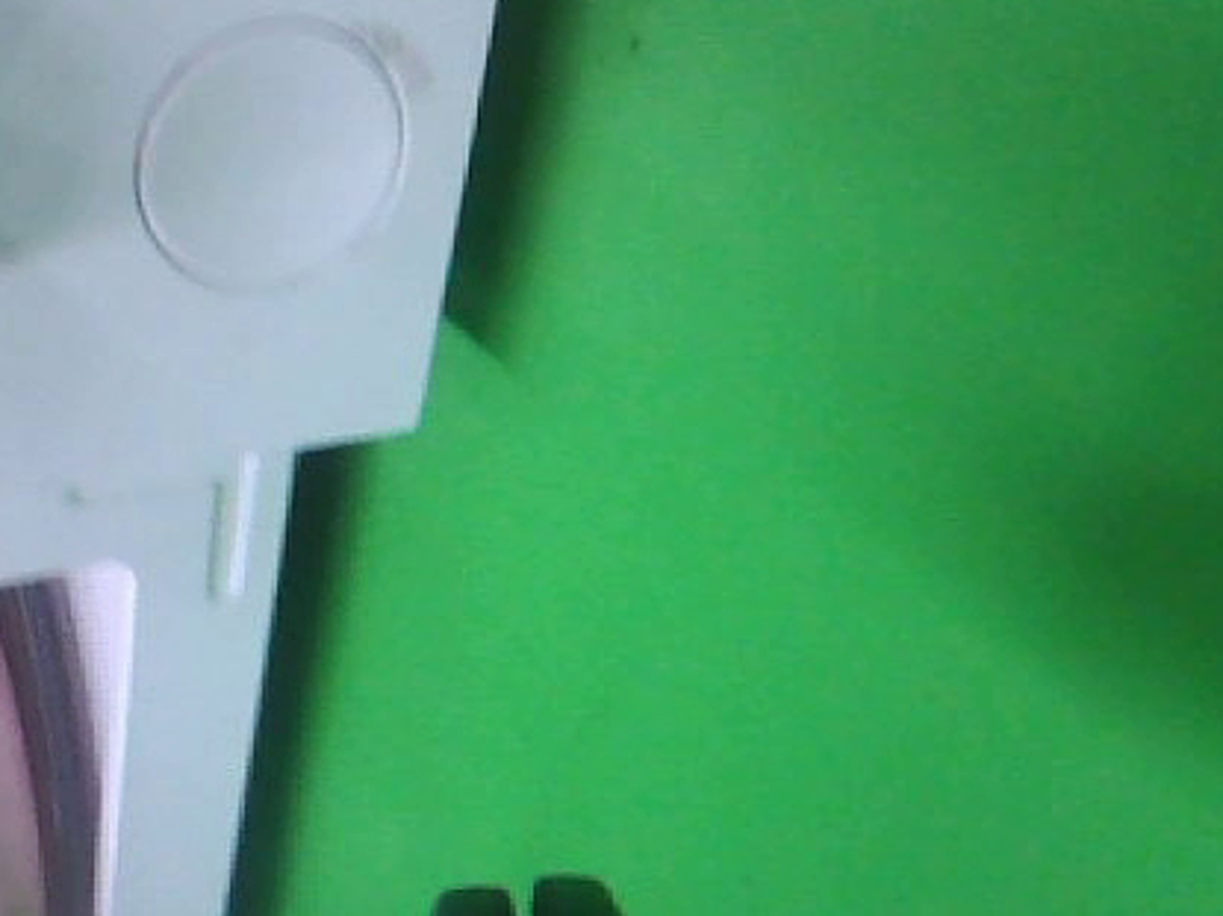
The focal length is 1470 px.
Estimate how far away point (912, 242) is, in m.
0.158
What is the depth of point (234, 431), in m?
0.198
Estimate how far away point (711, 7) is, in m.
0.175
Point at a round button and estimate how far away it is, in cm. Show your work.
Location: (272, 154)
Opposite edges: (155, 238), (386, 70)
Apparent span = √((386 − 155)² + (238 − 70)²) = 286 px
Physical span ≈ 3.3 cm
Depth = focal length × physical span ÷ apparent span = 1470 × 3.3 ÷ 286 = 17.0 cm
